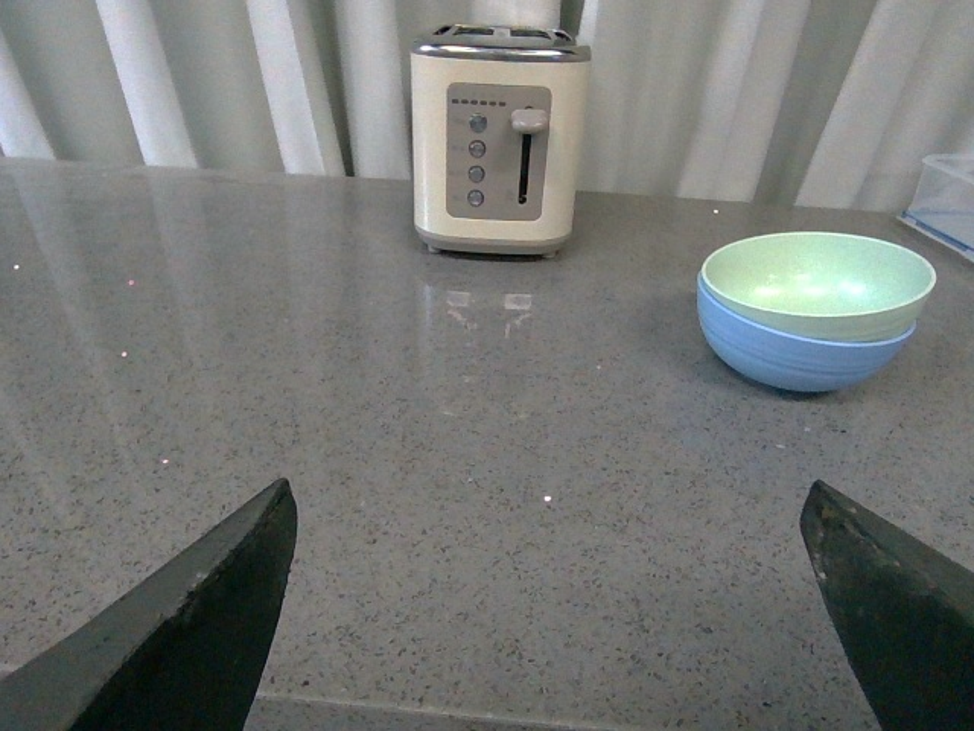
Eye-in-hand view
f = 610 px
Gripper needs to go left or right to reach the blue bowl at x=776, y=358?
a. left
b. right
b
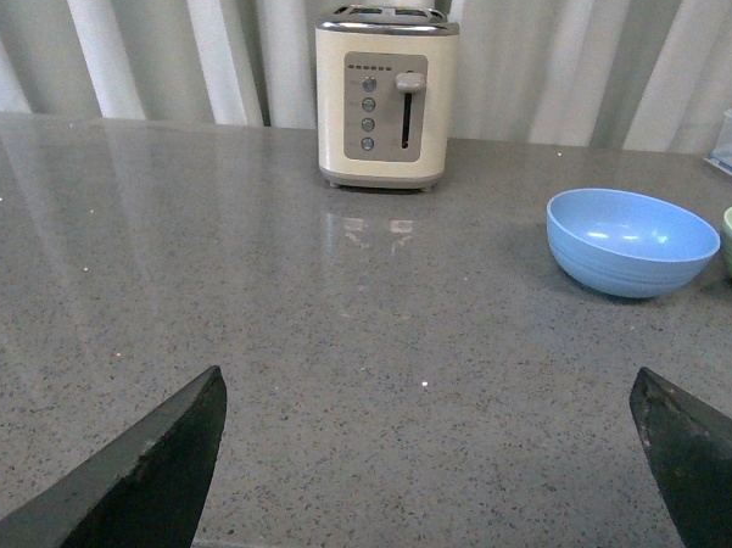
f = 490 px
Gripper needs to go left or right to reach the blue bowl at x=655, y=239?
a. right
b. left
a
